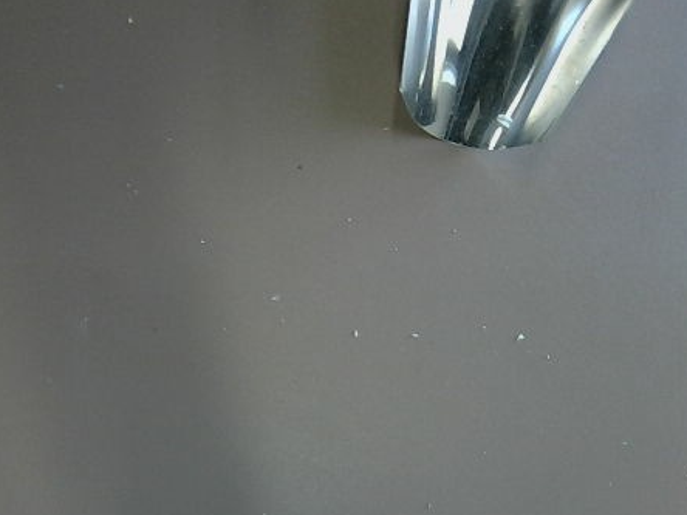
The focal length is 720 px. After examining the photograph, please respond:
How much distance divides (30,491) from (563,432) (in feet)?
0.882

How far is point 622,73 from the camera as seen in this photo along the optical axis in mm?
332

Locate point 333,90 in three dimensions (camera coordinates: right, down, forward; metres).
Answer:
(-0.005, -0.075, 0.327)

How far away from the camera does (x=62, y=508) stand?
0.352 m

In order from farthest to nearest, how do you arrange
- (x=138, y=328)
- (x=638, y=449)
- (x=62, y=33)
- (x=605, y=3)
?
(x=638, y=449)
(x=138, y=328)
(x=62, y=33)
(x=605, y=3)

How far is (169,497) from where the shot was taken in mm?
354

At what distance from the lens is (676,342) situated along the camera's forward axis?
355 millimetres

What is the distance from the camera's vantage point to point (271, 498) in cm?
35.7

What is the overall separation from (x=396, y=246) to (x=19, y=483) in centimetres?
22.0

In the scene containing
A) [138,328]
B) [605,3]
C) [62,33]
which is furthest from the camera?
[138,328]

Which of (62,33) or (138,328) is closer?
(62,33)

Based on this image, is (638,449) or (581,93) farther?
(638,449)

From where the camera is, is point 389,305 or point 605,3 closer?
point 605,3

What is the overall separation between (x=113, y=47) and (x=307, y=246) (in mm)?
123

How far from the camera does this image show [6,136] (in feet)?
1.057

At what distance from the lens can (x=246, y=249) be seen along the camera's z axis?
0.336m

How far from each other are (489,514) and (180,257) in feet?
0.669

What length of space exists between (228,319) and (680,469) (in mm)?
244

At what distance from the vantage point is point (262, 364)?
0.345 metres

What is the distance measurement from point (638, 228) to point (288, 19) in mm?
190

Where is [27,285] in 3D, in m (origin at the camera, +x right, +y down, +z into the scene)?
(-0.148, 0.013, 0.333)

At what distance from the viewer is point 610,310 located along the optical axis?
351mm

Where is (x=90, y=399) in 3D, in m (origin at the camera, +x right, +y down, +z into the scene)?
(-0.123, 0.069, 0.344)
